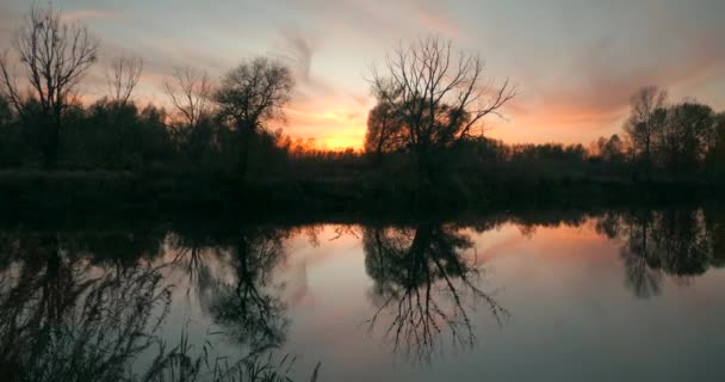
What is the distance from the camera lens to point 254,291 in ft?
32.9

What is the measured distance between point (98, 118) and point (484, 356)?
43995 mm

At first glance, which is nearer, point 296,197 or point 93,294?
point 93,294

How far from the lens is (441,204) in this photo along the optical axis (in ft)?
107

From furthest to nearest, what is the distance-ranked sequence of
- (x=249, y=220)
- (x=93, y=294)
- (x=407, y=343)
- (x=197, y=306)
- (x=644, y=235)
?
1. (x=249, y=220)
2. (x=644, y=235)
3. (x=197, y=306)
4. (x=407, y=343)
5. (x=93, y=294)

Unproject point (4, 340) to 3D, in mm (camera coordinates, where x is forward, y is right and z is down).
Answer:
(3777, -2624, 1096)

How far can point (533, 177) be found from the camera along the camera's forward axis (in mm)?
38188

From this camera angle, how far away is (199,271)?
1181 cm

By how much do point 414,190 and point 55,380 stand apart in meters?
28.5

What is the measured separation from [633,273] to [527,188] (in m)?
28.0

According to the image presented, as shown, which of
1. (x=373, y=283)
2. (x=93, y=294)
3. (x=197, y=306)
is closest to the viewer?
(x=93, y=294)

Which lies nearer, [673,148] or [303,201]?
[303,201]

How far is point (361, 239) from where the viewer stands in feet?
59.6

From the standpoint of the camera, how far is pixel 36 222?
68.3ft

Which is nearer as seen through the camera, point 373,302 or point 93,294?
point 93,294

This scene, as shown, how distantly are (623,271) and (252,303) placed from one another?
835 centimetres

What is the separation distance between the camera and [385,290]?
10133 mm

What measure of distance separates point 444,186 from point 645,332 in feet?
84.4

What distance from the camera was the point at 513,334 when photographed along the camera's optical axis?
7027 millimetres

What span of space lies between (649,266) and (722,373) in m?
7.44

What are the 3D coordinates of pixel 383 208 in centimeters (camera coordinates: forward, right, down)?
(3102, 125, 104)

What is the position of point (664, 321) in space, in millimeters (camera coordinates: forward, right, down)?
(7582, 4444, 1919)

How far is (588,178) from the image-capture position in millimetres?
42469
